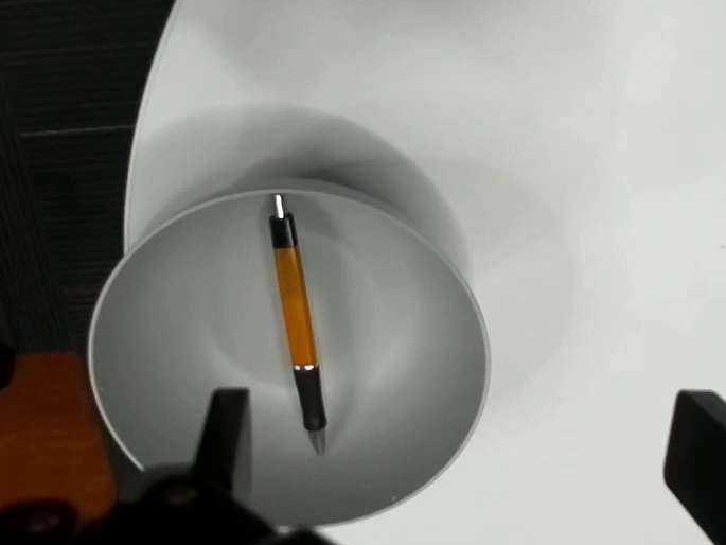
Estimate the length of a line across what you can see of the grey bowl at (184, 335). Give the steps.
Actual size ≈ 16.8 cm
Edge pixels: (112, 275), (474, 422)
Apparent size = √((474 − 112)² + (422 − 275)²) = 391 px
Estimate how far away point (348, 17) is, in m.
0.324
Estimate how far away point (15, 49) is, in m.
1.043
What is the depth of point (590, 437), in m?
0.426
